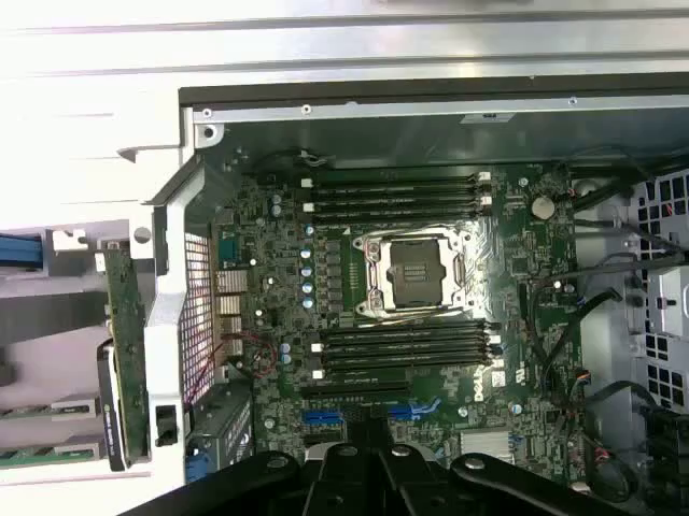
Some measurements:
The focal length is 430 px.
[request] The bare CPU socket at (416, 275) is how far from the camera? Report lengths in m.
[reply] Approx. 0.360 metres
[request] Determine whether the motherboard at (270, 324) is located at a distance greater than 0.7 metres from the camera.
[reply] No
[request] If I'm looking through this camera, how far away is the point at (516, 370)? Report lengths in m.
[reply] Approx. 0.364 metres
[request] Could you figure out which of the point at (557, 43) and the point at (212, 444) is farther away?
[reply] The point at (557, 43)
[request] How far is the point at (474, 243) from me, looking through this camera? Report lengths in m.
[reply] Approx. 0.364 metres
